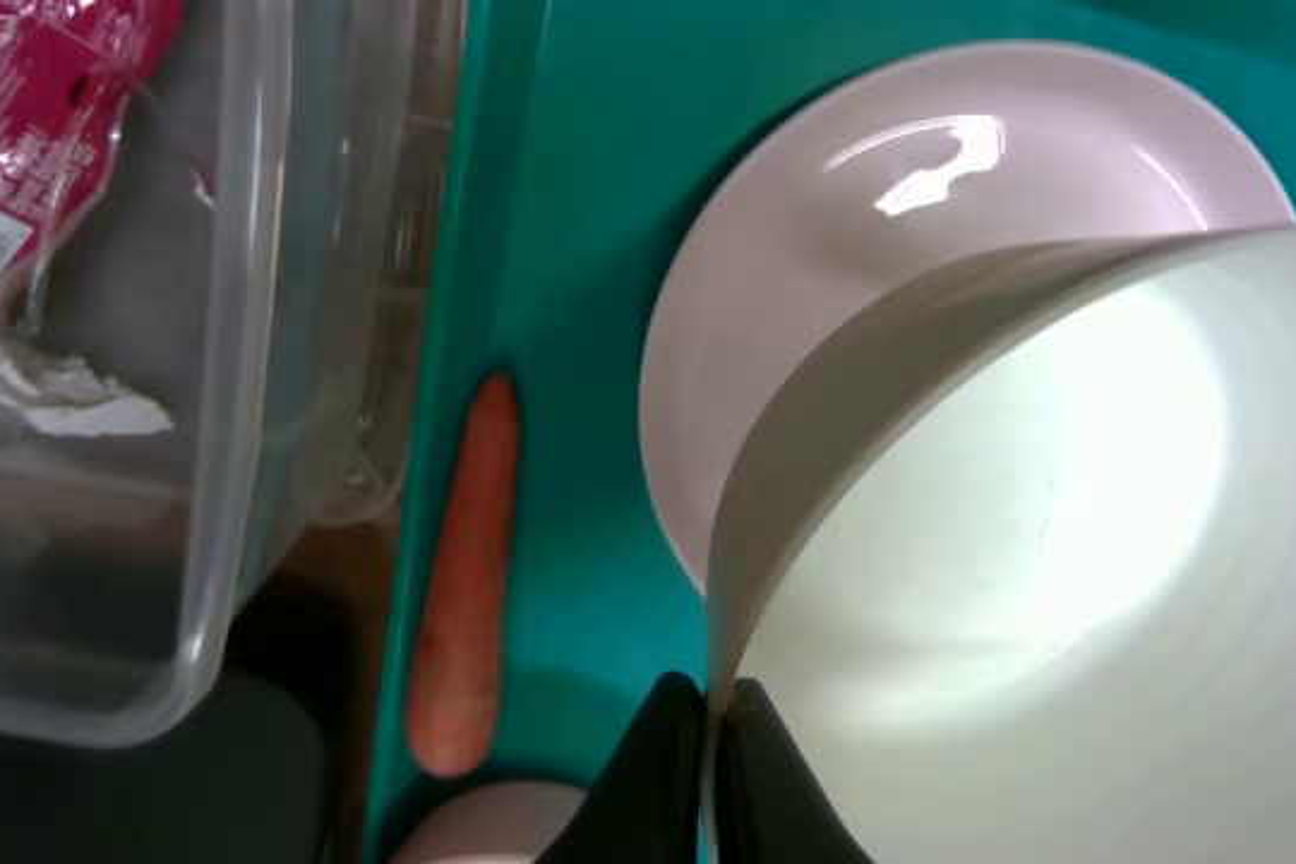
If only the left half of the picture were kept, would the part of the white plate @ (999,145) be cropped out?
Yes
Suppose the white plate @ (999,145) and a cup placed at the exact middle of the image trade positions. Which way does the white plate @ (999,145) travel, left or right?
Left
